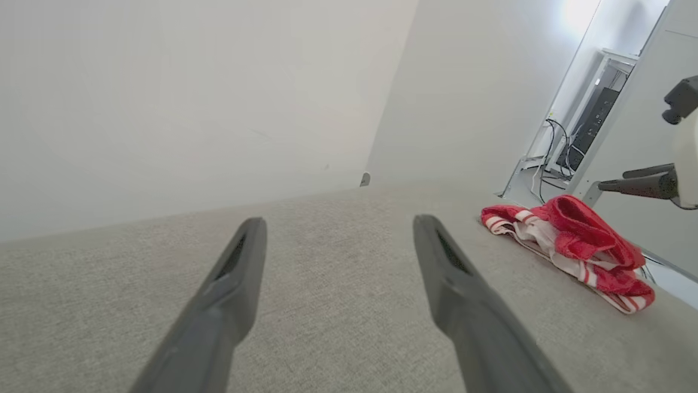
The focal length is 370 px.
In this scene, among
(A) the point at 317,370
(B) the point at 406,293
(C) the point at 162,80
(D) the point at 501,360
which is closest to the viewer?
(D) the point at 501,360

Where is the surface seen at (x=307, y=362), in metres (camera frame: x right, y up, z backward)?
(-0.023, -0.092, -0.212)

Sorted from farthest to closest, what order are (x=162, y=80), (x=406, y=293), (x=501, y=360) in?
1. (x=162, y=80)
2. (x=406, y=293)
3. (x=501, y=360)

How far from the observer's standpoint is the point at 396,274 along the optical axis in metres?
0.306

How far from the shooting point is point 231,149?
1.548 feet

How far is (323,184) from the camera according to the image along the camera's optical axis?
633mm

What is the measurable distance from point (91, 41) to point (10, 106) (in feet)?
0.289

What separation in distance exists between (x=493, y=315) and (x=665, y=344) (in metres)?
0.371

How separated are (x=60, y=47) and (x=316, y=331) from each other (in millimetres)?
323

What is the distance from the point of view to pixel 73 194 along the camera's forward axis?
36.6 centimetres

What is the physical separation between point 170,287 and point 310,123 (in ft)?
1.160

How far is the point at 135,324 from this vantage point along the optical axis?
208 millimetres

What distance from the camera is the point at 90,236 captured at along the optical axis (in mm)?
268

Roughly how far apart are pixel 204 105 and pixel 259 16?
0.401 feet

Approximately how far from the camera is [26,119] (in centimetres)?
31.1

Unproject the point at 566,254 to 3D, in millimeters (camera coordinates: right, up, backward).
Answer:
(223, -59, -382)

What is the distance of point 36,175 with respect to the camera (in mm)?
336

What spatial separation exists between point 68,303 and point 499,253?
1.187 ft

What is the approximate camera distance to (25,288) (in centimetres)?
21.3

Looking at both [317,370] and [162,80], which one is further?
[162,80]

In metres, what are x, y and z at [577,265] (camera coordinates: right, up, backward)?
(0.234, -0.070, -0.383)

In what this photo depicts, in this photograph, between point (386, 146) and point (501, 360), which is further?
point (386, 146)
